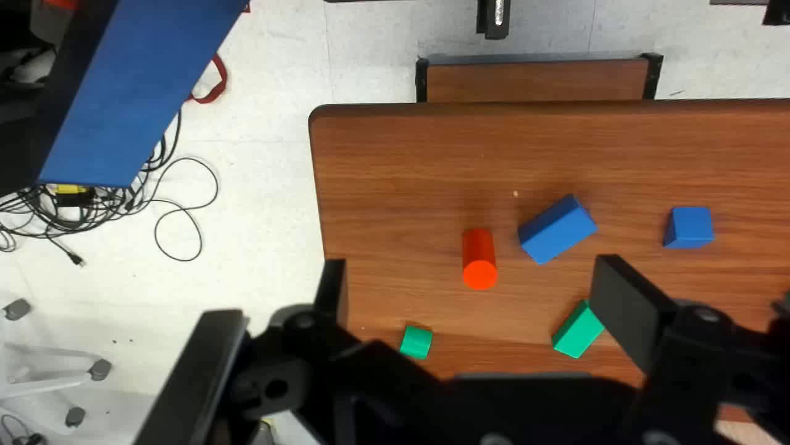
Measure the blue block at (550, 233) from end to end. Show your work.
True size: about 6.2 cm
Opposite edges: (525, 250), (586, 210)
Apparent size = sqrt((586 - 525)^2 + (250 - 210)^2) = 73 px
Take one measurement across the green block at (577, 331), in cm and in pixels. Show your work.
True size: about 3.5 cm
Opposite edges: (566, 321), (591, 343)
Apparent size = sqrt((591 - 566)^2 + (343 - 321)^2) = 33 px
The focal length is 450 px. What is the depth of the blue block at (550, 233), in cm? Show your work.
Depth = focal length * true size / apparent size = 450 * 6.2 / 73 = 38.2 cm
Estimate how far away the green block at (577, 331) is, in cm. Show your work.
Depth = focal length * true size / apparent size = 450 * 3.5 / 33 = 47.7 cm
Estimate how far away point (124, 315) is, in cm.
167.8
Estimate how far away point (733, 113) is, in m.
0.362
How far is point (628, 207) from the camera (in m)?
0.403
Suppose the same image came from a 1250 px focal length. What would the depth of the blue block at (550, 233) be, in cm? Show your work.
Depth = focal length * true size / apparent size = 1250 * 6.2 / 73 = 106.2 cm
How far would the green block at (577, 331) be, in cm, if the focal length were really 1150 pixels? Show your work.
Depth = focal length * true size / apparent size = 1150 * 3.5 / 33 = 122.0 cm
